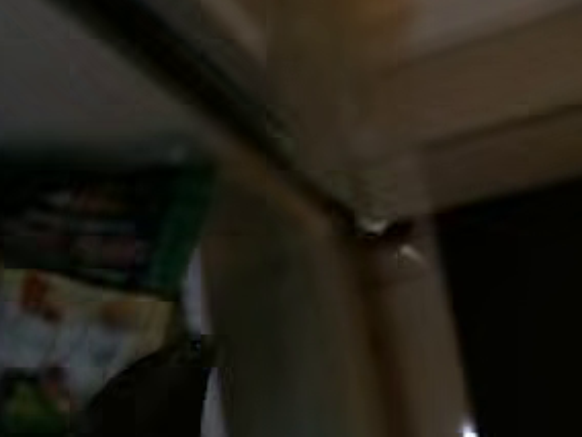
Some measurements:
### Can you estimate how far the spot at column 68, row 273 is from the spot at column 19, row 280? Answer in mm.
26 mm

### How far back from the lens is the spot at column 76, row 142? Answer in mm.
484 mm

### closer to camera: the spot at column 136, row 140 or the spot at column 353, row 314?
the spot at column 136, row 140

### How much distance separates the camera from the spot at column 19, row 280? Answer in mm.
495 mm

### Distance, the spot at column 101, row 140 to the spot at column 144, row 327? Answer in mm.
108 mm

